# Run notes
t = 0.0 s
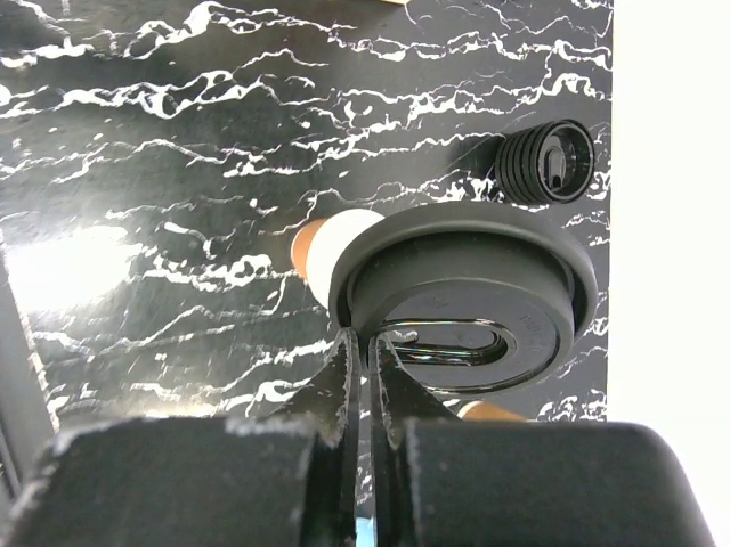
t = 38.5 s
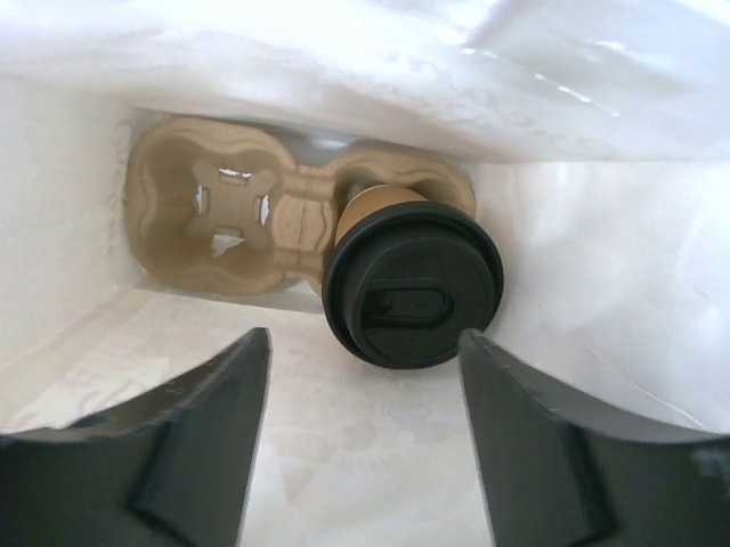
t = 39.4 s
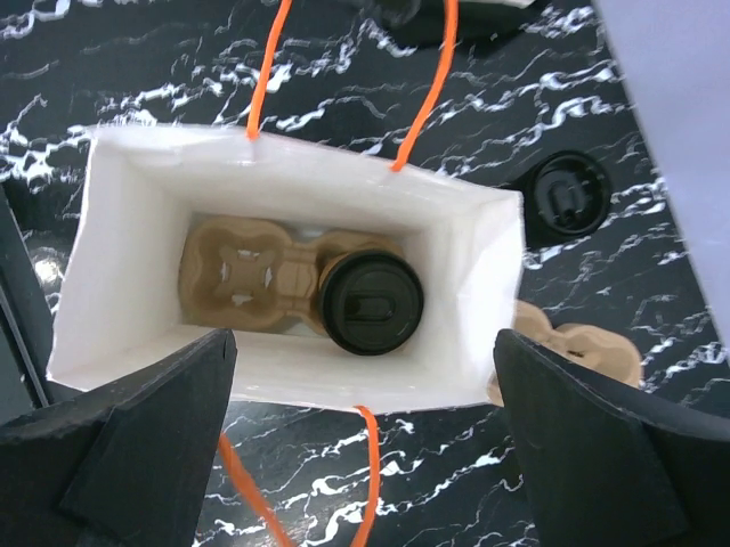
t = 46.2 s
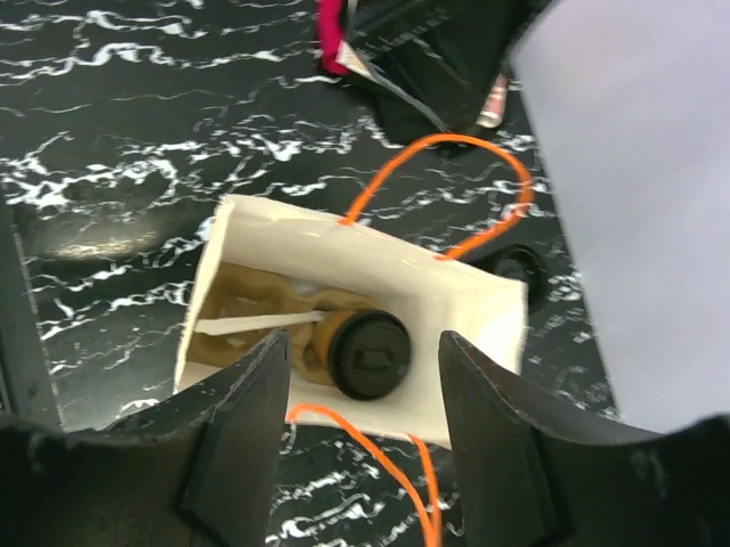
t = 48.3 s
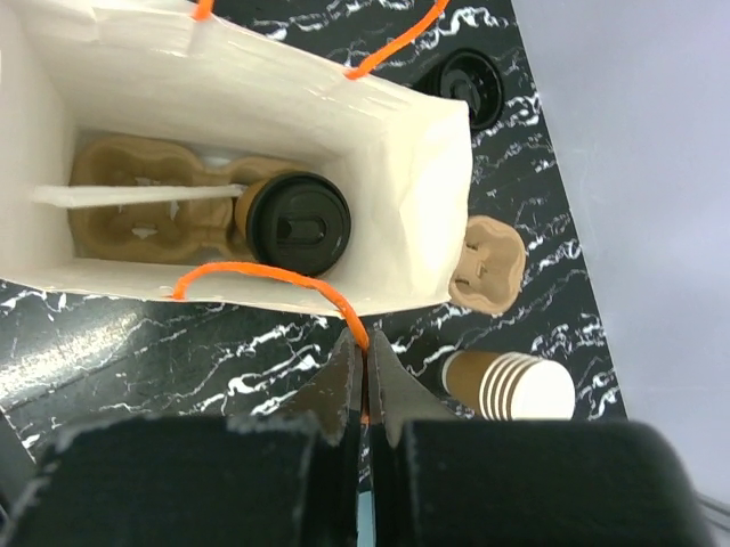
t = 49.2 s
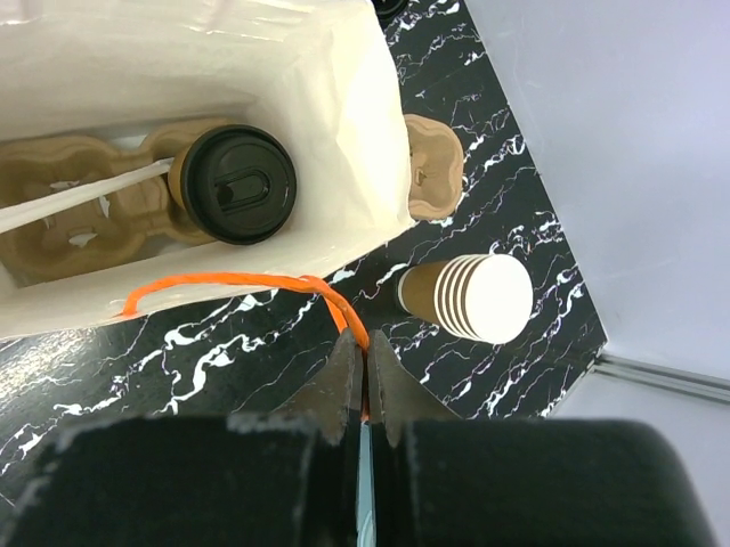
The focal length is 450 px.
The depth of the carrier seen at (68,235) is 34.9 cm.
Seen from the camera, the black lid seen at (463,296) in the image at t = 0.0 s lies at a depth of 13.5 cm.
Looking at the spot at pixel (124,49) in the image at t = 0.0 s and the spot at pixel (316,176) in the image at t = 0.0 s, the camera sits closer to the spot at pixel (124,49) in the image at t = 0.0 s.
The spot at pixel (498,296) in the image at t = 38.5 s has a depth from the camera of 21.1 cm.
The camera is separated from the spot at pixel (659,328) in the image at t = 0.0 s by 61.4 cm.
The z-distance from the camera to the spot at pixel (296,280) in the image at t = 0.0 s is 45.0 cm.
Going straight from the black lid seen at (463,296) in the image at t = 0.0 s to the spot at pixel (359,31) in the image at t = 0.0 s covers 39.3 cm.
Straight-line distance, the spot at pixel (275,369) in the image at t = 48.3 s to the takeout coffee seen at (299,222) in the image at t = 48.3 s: 19.4 cm.
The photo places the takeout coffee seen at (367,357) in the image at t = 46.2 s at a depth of 42.0 cm.
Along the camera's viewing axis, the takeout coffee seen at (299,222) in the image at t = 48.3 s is 35.3 cm out.
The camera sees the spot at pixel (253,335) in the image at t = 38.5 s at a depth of 13.5 cm.
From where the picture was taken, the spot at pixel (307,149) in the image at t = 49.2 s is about 31.8 cm away.
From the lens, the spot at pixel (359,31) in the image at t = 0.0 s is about 43.6 cm away.
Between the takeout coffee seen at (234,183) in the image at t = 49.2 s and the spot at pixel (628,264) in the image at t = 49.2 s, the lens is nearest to the takeout coffee seen at (234,183) in the image at t = 49.2 s.
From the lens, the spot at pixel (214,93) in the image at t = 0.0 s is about 38.8 cm away.
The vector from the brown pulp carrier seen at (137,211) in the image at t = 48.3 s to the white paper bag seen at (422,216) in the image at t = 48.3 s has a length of 25.7 cm.
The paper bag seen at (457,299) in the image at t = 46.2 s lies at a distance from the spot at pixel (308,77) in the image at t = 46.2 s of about 38.0 cm.
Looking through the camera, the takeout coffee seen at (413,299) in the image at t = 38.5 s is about 20.8 cm away.
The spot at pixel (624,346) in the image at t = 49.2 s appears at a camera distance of 74.3 cm.
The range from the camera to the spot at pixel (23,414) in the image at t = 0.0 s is 36.5 cm.
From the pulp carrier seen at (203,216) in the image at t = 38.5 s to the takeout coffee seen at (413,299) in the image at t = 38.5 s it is 16.2 cm.
